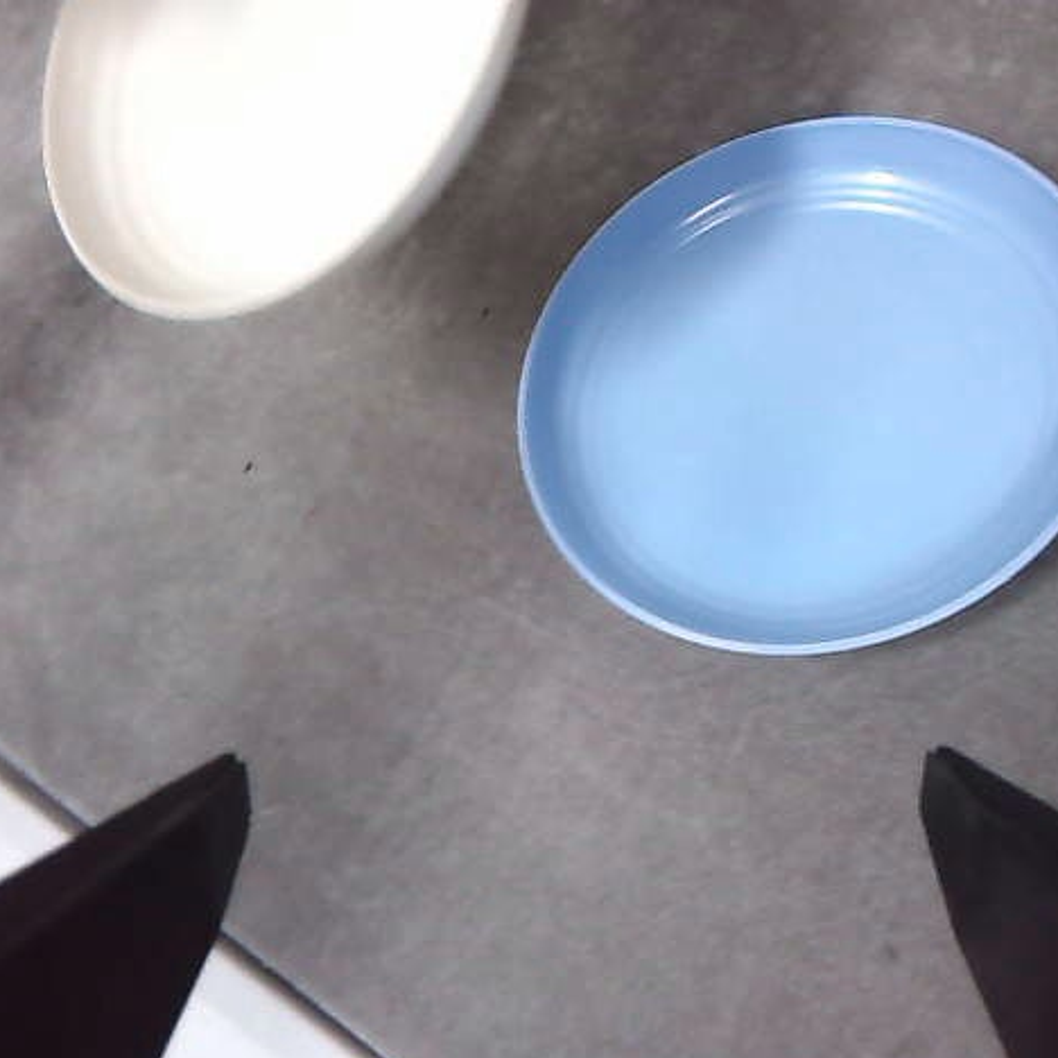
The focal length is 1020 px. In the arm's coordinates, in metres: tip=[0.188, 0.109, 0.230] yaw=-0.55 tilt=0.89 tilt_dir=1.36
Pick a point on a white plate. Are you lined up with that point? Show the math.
White plate: pixel (252, 136)
Going straight down, the gripper lands at: (851, 932)
Gap right in the picture: about -0.157 m
Gap up in the picture: about 0.251 m
Picture right, in the arm's axes = (cos(yaw), sin(yaw)) = (cos(-0.55), sin(-0.55)) = (0.853, -0.523)
Picture up, in the arm's axes = (-sin(yaw), cos(yaw)) = (0.523, 0.853)
Move = gap right * picture right + gap up * picture up = -0.157 * (0.853, -0.523) + 0.251 * (0.523, 0.853) = (-0.003, 0.296) m
Goal = tip + move = (0.188, 0.109) + (-0.003, 0.296) = (0.185, 0.405) m
Distance to move = sqrt((-0.003)^2 + 0.296^2) = 0.296 m
Lined up (within 0.02 m)? 0.296 >= 0.02, so no
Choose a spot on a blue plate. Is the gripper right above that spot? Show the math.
Blue plate: pixel (826, 383)
Going straight down, the gripper lands at: (851, 932)
Gap right in the picture: about 0.014 m, ignoring height (the point only appears left of the landing spot because of the viewpoint)
Gap up in the picture: about 0.178 m
Picture right, in the arm's axes = (cos(yaw), sin(yaw)) = (cos(-0.55), sin(-0.55)) = (0.853, -0.523)
Picture up, in the arm's axes = (-sin(yaw), cos(yaw)) = (0.523, 0.853)
Move = gap right * picture right + gap up * picture up = 0.014 * (0.853, -0.523) + 0.178 * (0.523, 0.853) = (0.105, 0.145) m
Goal = tip + move = (0.188, 0.109) + (0.105, 0.145) = (0.293, 0.254) m
Distance to move = sqrt(0.105^2 + 0.145^2) = 0.179 m
Lined up (within 0.02 m)? 0.179 >= 0.02, so no
